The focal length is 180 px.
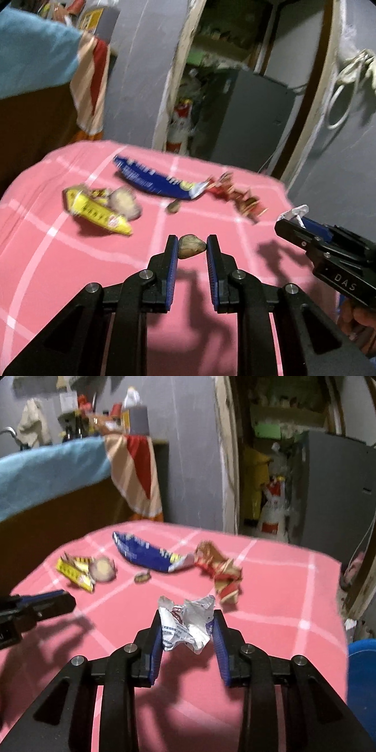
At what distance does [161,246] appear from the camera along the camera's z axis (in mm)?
173

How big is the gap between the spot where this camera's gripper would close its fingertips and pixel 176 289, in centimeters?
4.8

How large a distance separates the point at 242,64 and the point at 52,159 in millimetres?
2051

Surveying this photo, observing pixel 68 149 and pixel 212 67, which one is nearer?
pixel 68 149

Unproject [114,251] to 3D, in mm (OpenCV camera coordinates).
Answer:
(-69, 59, 148)

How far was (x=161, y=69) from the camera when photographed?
53.6 centimetres

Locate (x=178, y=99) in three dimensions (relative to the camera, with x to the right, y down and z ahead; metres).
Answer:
(-0.088, -0.817, 1.498)

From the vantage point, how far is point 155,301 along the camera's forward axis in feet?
0.199

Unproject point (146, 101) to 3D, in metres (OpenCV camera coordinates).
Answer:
(-0.157, -0.324, 0.601)

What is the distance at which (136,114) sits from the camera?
62.2cm

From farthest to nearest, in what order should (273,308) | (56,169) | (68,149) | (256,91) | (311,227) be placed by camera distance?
(256,91), (68,149), (56,169), (311,227), (273,308)

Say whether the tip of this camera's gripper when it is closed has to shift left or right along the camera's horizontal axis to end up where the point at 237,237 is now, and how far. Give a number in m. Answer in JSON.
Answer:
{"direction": "right", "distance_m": 0.061}

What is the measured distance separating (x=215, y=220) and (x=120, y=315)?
0.195 m

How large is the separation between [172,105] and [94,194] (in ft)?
1.882

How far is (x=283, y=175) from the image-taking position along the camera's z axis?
91.1 cm

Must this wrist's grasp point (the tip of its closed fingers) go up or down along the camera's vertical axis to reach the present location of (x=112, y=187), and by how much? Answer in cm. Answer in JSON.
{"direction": "up", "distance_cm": 4.1}

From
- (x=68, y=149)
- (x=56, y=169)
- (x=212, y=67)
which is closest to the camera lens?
(x=56, y=169)

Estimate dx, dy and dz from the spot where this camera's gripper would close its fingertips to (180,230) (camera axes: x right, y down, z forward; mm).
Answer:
(-10, 9, 73)

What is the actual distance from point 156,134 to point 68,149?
18.23 inches

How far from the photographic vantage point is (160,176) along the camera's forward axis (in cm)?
26.7

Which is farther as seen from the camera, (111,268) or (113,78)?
(113,78)

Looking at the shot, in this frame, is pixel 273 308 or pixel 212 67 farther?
pixel 212 67

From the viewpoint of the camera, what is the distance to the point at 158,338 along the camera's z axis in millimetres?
93

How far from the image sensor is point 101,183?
0.716 feet

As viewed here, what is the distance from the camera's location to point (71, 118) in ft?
1.061

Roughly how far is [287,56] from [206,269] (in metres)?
1.735

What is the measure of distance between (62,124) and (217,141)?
93.1cm
